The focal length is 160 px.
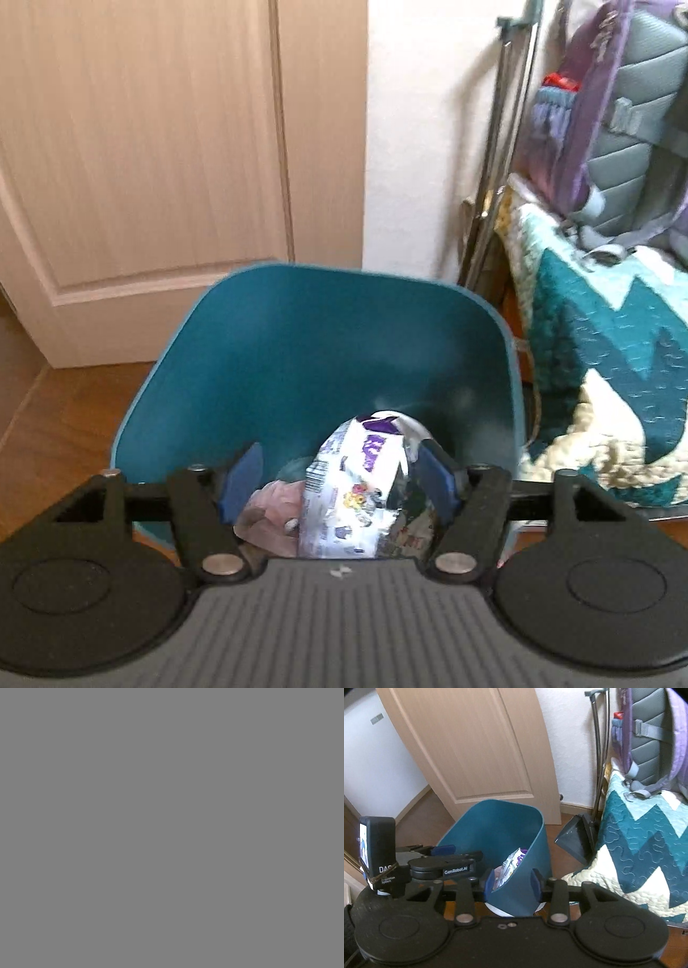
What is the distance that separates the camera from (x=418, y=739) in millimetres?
648

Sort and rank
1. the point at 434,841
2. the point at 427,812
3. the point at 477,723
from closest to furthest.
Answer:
1. the point at 477,723
2. the point at 434,841
3. the point at 427,812

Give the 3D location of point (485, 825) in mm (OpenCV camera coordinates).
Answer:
(-83, -21, 473)

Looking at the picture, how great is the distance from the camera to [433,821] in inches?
54.21

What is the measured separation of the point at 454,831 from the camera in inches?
15.89

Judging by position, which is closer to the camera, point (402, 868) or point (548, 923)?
point (548, 923)

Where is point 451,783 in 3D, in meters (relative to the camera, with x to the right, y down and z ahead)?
(-0.368, -0.297, 0.874)

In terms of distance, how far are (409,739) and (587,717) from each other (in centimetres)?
90.4

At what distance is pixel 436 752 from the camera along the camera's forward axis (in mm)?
708

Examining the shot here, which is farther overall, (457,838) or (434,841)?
(434,841)

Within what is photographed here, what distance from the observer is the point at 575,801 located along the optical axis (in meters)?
0.845

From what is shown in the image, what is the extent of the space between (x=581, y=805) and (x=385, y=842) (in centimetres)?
89.6

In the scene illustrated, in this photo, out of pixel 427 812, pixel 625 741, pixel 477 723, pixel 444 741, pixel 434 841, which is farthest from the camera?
pixel 427 812

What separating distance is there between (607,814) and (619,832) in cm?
7.5

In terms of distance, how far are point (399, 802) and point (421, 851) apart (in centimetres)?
196.1

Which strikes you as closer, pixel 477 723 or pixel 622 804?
pixel 622 804

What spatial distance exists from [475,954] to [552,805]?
0.817 m

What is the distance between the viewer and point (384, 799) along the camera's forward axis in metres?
1.433

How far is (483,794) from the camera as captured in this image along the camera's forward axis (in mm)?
890

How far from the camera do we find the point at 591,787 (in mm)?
710

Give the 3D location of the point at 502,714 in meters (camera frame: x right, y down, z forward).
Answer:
(-0.045, -0.460, 0.497)

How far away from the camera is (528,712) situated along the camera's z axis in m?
0.463

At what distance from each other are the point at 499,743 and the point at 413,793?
1.734m
